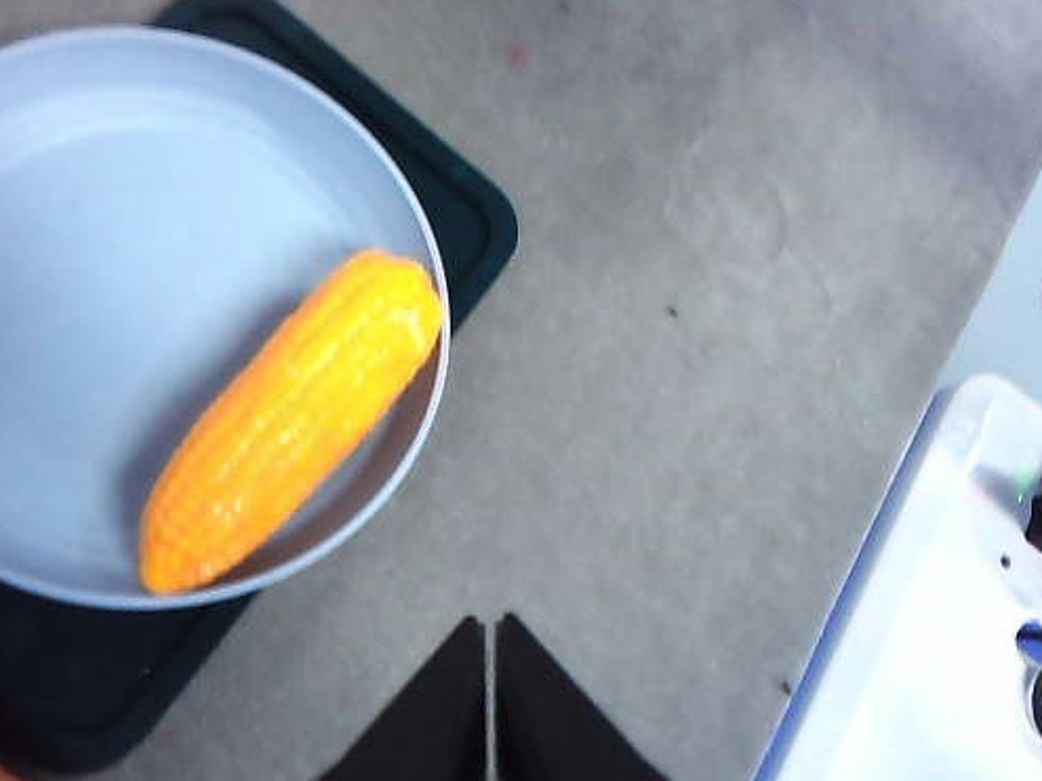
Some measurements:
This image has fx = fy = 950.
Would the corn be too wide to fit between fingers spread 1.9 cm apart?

yes

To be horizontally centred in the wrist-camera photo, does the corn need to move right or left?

right

